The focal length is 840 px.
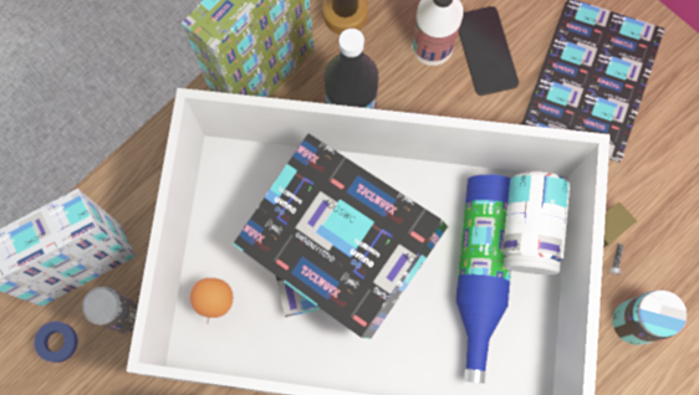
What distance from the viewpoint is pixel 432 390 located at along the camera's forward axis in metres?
1.239

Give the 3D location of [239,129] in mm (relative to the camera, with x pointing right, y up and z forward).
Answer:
(-170, 104, 1289)

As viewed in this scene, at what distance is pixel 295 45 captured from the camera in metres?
1.294

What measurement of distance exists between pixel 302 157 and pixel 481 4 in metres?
0.438

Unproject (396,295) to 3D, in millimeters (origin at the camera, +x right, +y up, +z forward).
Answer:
(63, -133, 1146)

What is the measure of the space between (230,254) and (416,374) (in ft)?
1.102

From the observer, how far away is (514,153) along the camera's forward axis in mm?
1245

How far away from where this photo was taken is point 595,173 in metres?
1.162

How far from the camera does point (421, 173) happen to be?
132.4 cm

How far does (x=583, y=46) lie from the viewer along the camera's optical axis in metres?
1.366

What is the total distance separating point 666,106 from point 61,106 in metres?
1.528

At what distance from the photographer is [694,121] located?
4.426ft

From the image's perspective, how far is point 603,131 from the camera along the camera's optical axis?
133.0 centimetres

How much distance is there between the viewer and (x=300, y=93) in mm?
1362

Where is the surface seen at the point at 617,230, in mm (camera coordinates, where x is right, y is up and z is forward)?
(398, -49, 1274)
